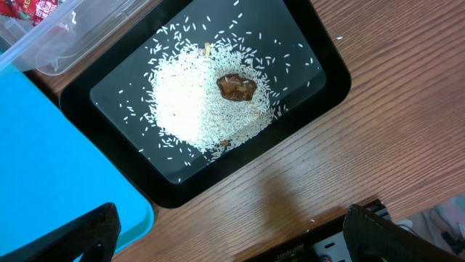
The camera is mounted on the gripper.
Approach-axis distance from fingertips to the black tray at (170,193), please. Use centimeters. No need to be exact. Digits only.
19

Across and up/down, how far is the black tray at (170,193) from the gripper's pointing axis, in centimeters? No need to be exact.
8 to the left; 14 down

